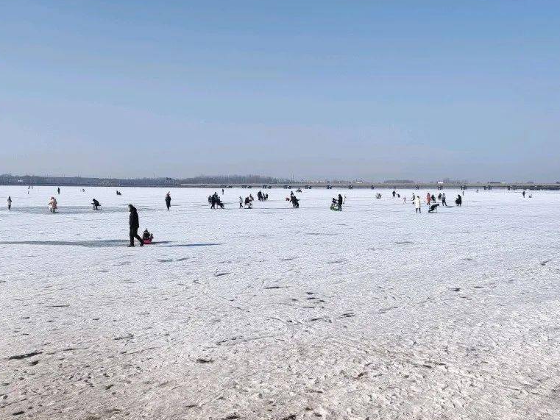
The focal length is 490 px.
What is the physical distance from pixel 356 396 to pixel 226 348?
6.23ft

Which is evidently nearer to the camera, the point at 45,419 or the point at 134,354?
the point at 45,419

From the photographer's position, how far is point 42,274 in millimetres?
10489

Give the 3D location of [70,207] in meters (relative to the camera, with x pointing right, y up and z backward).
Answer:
(-16.69, 0.19, -39.23)

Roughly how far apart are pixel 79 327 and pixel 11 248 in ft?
31.6

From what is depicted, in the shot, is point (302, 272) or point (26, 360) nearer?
point (26, 360)

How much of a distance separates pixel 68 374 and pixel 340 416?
289cm

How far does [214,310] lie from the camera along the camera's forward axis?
754cm

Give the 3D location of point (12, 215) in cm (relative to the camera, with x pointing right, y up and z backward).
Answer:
(-1584, -38, -2921)

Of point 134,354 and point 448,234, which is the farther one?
point 448,234

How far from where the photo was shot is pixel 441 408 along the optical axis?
164 inches

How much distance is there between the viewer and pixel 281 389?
4606mm

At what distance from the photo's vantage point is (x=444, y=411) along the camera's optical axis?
4.10 m

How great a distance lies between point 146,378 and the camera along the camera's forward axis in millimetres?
4917

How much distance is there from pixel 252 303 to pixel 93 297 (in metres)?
2.81

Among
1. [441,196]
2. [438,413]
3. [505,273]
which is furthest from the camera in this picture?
[441,196]

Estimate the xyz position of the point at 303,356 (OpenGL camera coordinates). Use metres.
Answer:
(0.27, -1.67, -5.48)

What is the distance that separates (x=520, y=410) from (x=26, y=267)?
427 inches

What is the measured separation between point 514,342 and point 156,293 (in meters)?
5.83

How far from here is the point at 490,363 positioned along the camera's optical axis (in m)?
5.18

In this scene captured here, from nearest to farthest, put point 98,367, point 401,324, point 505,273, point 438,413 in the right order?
1. point 438,413
2. point 98,367
3. point 401,324
4. point 505,273

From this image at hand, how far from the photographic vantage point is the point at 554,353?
5.47 metres

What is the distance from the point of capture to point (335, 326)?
663 cm
